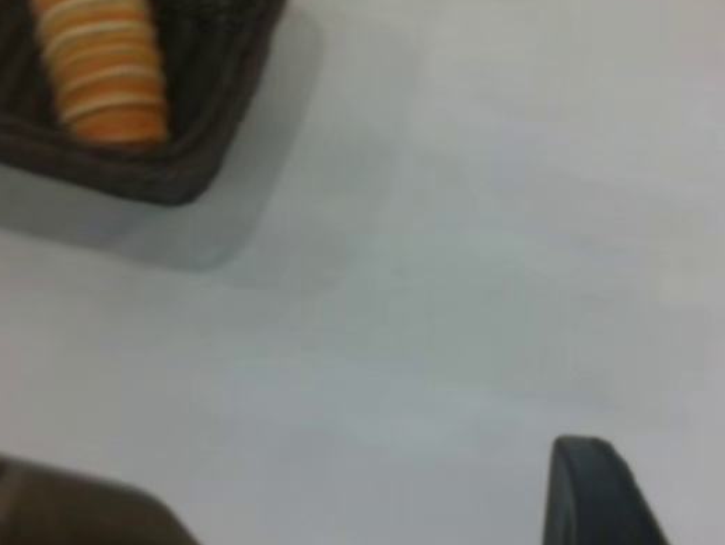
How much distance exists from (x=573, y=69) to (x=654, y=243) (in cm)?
12.6

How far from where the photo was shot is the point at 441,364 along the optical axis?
44.7 centimetres

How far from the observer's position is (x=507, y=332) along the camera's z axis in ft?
1.499

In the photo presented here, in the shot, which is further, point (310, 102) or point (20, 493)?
point (20, 493)

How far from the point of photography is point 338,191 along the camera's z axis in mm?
493

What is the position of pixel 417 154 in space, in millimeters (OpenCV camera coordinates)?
(33, -70, 506)

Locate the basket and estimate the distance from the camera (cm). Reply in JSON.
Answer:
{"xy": [213, 111], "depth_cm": 40.2}

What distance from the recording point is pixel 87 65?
0.458 metres

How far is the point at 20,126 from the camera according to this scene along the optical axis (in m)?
0.393

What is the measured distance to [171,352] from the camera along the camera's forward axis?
0.446 meters

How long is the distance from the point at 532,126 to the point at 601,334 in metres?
0.136

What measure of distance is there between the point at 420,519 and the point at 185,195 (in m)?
0.209

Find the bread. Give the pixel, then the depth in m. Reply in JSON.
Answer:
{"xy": [101, 41], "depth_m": 0.462}

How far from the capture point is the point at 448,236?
482 millimetres

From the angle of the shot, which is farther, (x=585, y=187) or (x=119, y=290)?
(x=585, y=187)

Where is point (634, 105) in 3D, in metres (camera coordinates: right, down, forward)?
(0.164, -0.101, 0.526)

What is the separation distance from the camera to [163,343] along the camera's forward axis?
44.8cm

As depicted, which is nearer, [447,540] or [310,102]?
[447,540]

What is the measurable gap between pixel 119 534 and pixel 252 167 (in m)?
0.935
